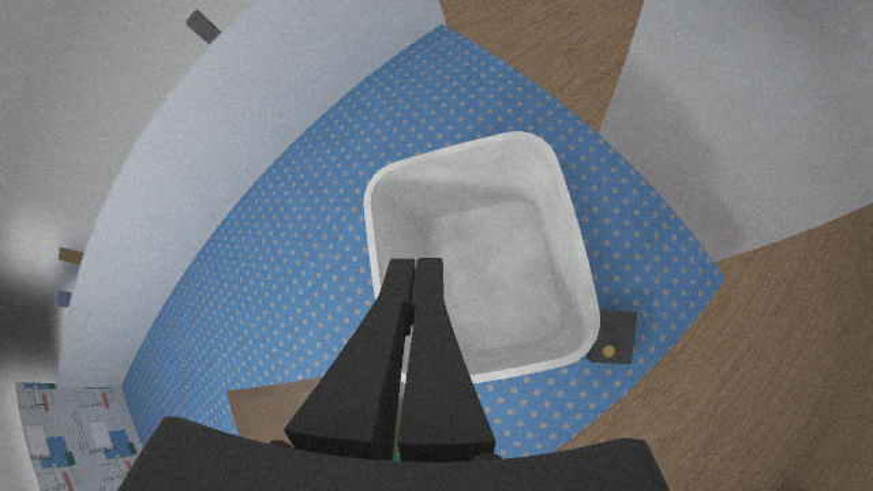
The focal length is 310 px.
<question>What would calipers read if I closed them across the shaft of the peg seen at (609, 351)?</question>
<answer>1.8 centimetres</answer>
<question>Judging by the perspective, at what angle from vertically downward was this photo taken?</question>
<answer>18°</answer>
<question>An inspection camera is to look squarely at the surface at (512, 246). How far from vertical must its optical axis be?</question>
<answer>0°</answer>
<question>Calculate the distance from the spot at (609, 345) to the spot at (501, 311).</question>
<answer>18.3 centimetres</answer>
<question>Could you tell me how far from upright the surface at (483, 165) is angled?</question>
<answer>0°</answer>
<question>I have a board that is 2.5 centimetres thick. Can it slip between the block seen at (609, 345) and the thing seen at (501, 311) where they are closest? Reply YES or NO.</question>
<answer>YES</answer>
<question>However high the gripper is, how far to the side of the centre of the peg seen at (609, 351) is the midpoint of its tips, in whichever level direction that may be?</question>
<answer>20.9 centimetres</answer>
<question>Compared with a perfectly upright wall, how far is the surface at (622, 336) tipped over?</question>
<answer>90°</answer>
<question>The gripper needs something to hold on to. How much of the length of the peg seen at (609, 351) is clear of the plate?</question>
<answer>1.2 centimetres</answer>
